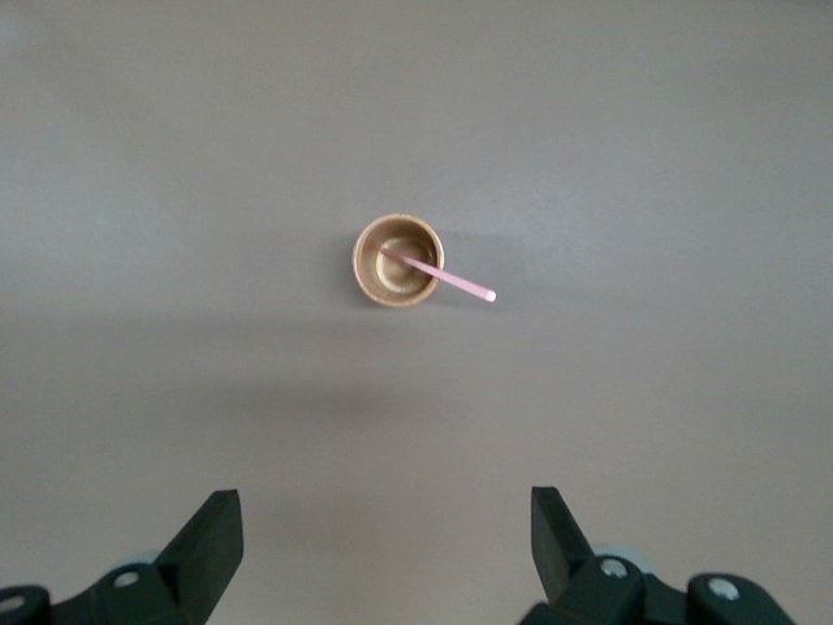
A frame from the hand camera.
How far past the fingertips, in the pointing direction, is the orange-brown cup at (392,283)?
36.4 cm
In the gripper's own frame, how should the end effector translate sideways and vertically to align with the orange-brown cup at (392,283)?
left 1.4 cm, up 5.0 cm
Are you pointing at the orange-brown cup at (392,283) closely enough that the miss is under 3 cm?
no
